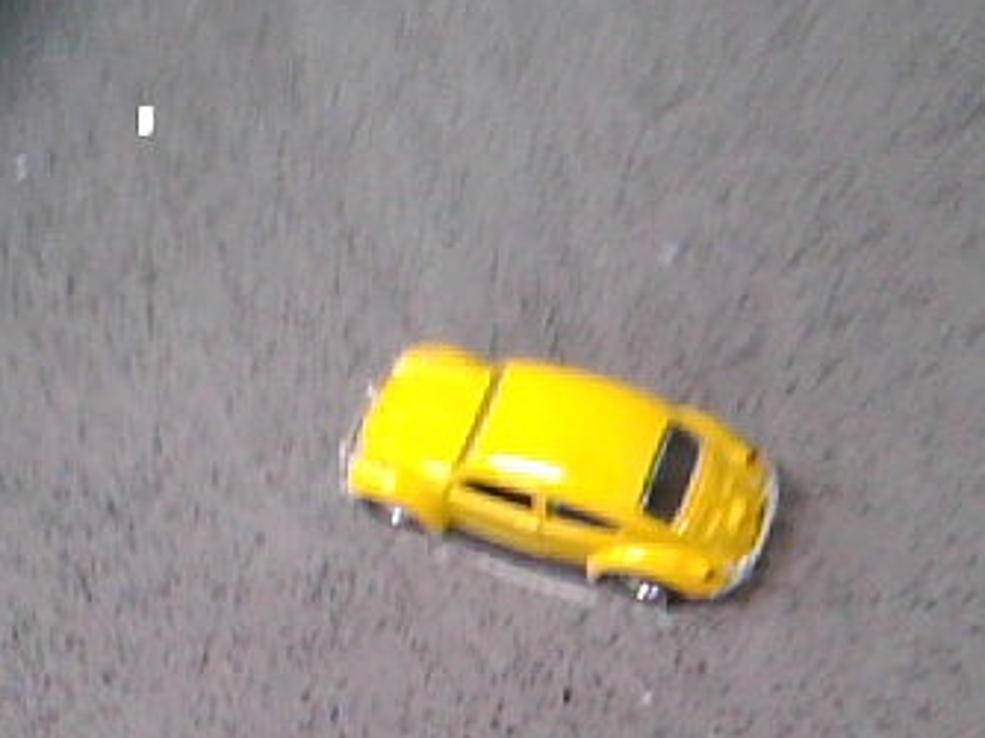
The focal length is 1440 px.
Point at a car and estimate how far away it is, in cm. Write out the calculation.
Position in the image: (544, 461)
Edges: (364, 407), (769, 533)
Size in pixels = √((769 - 364)² + (533 - 407)²) = 424 px
Real size ≈ 10.9 cm
Distance = focal length × real size / size in pixels = 1440 × 10.9 / 424 = 37.0 cm
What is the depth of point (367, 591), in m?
0.386
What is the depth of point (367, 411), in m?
0.410
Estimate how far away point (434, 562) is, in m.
0.386
